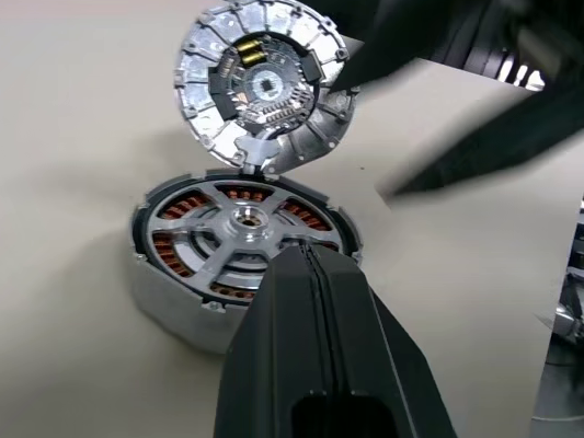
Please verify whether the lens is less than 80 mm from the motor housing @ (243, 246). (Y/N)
N
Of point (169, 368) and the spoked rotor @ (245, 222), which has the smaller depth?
point (169, 368)
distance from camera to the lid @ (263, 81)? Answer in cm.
19.8 cm
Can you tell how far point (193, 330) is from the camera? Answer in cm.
14.8 cm
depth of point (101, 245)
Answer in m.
0.186 m
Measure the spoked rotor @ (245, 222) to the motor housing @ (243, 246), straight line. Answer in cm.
1.7 cm
